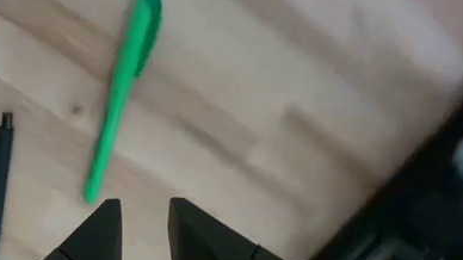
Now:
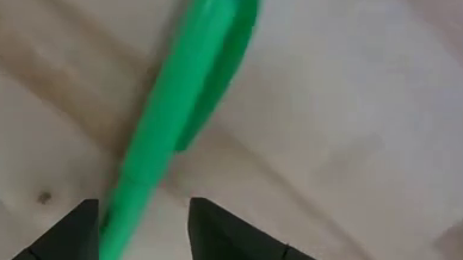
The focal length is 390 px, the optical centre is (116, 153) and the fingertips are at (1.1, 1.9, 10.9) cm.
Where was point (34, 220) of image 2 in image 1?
[71, 124]
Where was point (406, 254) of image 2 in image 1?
[264, 127]
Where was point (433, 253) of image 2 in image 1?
[282, 127]
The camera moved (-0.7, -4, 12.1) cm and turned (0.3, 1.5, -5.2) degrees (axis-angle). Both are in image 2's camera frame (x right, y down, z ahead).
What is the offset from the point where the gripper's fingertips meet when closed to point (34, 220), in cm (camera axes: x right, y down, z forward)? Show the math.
Same point in image 1: (71, 124)
Lens distortion: small
With the camera's turn undone = (71, 124) rotated by (-0.3, -1.5, 5.2) degrees = (63, 122)
Parallax in y = 122 − 220 = -98 px
Pixels from centre = 122 − 153 = -31 px
Depth = (focal length × move down − pixels from centre × move ahead) / parallax = (390 × (-4) − (-31) × 12.1) / (-98) = (-1560 − (-375.1)) / (-98) = -1184.9 / (-98) = 12.1 cm
Right of the camera = (x − centre x) × depth / focal length = (34 − 116) × 12.1 / 390 = -2.5 cm
Down from the camera = (y − centre y) × depth / focal length = (220 − 153) × 12.1 / 390 = 2.1 cm
Offset = (right, down, depth) − fingertips = (-2.5, 2.1, 12.1) − (1.1, 1.9, 10.9) = (-3.6, 0.2, 1.2) cm
Between the fingers? maybe
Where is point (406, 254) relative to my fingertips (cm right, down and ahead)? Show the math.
Same point in image 1: (264, 127)
Lens distortion: small
With the camera's turn undone = (264, 127) rotated by (-0.3, -1.5, 5.2) degrees = (254, 142)
Parallax in x = 254 − 406 = -152 px
Pixels from centre = 254 − 116 = 138 px
Depth = (focal length × move right − pixels from centre × move ahead) / parallax = (390 × (-0.7) − 138 × 12.1) / (-152) = (-273 − 1669.8) / (-152) = -1942.8 / (-152) = 12.8 cm
Right of the camera ≈ 9.7 cm
Down from the camera ≈ 3.4 cm
Offset = (right, down, depth) − fingertips = (9.7, 3.4, 12.8) − (1.1, 1.9, 10.9) = (8.6, 1.5, 1.9) cm
Between the fingers? no
